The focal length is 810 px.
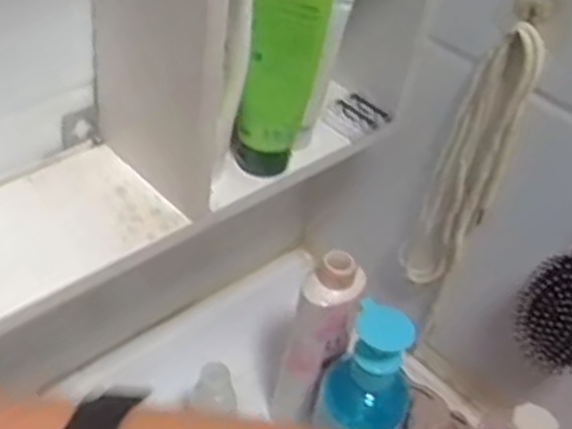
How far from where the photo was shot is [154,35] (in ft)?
1.52

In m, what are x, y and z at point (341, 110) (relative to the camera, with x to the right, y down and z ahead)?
(0.043, -0.081, 0.630)

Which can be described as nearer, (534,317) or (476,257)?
(534,317)

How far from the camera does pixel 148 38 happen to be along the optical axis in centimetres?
47.0

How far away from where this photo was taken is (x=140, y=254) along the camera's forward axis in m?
0.50

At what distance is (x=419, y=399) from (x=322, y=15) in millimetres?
394

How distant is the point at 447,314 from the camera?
2.523 feet

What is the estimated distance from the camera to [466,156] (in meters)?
0.66

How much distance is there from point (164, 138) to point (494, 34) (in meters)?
0.26

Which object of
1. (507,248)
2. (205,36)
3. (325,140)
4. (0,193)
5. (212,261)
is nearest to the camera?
(205,36)

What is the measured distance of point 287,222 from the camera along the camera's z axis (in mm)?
841

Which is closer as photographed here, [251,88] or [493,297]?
[251,88]

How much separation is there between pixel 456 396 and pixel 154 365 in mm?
301

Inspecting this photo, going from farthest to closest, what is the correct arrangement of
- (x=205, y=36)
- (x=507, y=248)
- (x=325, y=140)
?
1. (x=507, y=248)
2. (x=325, y=140)
3. (x=205, y=36)

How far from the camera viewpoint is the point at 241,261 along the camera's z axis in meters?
0.87

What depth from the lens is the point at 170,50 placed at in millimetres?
457

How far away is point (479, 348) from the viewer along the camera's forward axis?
767 millimetres

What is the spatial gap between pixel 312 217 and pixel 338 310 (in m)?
0.18

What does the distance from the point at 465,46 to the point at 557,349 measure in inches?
9.55

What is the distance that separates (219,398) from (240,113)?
0.25m

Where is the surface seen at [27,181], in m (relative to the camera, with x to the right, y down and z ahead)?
(-0.173, -0.022, 0.528)

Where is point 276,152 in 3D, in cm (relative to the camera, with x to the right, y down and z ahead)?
(-0.6, -4.2, 54.8)

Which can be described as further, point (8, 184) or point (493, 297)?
point (493, 297)
